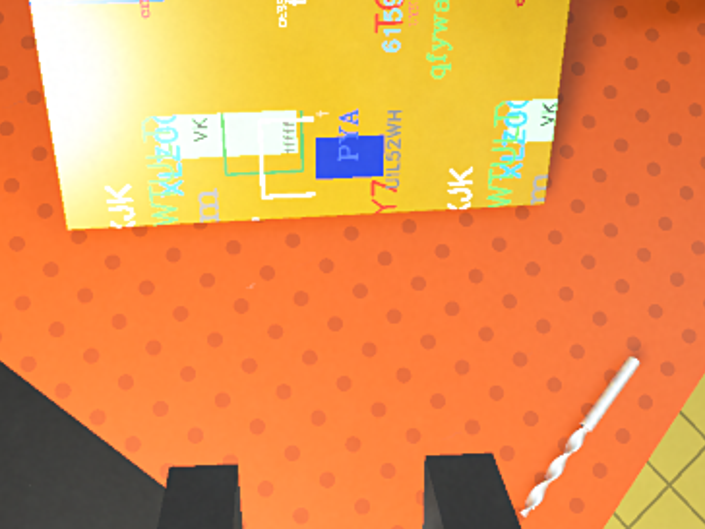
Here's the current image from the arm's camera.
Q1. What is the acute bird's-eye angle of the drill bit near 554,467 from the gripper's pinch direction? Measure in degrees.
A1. 49 degrees

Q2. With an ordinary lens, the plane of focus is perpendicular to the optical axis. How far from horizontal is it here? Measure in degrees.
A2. 15 degrees

